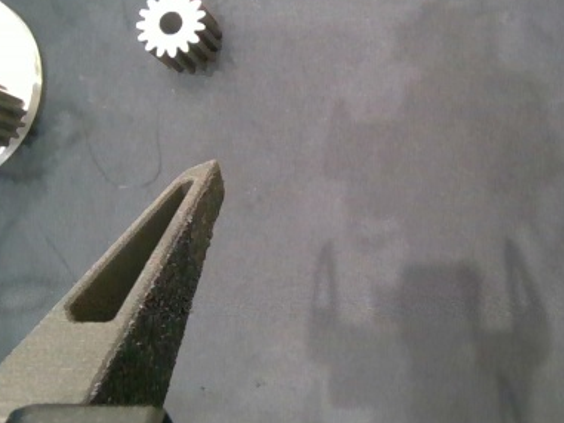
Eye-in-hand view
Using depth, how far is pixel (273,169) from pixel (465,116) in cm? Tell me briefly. roughly 11.8 cm
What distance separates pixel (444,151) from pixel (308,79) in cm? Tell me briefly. Best guess: 9.4 cm.
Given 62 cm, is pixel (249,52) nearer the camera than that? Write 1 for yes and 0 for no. 1
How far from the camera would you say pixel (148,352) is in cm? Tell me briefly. Depth: 8.9 cm.
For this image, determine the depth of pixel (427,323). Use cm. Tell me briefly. 26.1 cm.
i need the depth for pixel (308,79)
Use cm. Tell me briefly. I'd say 29.3 cm.
